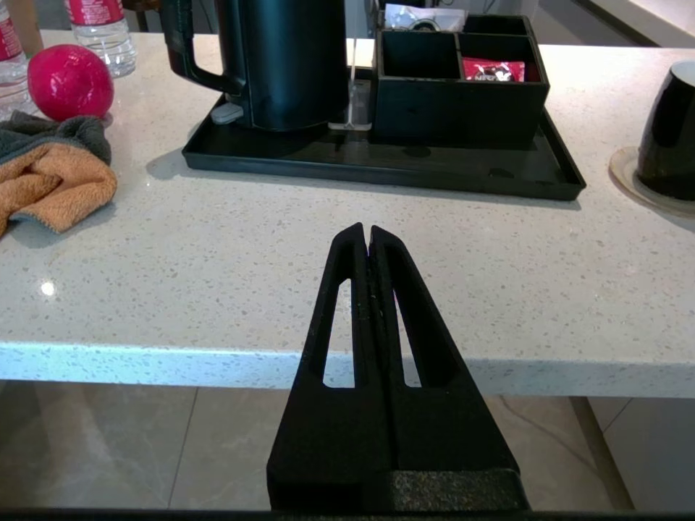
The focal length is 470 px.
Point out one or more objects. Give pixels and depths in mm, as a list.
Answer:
- counter [268,274]: 337 mm

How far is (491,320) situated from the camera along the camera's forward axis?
0.32m

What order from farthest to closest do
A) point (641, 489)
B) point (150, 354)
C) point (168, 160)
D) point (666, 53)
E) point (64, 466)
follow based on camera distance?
point (64, 466) → point (641, 489) → point (666, 53) → point (168, 160) → point (150, 354)

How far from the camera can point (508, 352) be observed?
29.6 cm

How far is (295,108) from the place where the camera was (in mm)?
466

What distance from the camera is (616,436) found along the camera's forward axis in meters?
1.07

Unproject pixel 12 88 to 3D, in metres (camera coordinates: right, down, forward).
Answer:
(-0.353, -0.181, 0.475)

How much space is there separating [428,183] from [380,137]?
9.9 centimetres

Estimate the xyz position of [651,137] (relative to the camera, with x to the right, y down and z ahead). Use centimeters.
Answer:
(26.7, -10.8, 42.2)

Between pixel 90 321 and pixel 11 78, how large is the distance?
33.9 centimetres

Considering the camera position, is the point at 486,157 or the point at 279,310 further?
the point at 486,157

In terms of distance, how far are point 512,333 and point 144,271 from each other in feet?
0.85

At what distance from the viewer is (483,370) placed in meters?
0.30

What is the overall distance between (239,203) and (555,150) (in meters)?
0.32

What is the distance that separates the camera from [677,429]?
872 millimetres

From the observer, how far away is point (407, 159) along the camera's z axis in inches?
18.26

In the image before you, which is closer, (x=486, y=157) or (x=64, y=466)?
(x=486, y=157)

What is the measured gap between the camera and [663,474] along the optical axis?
2.962ft
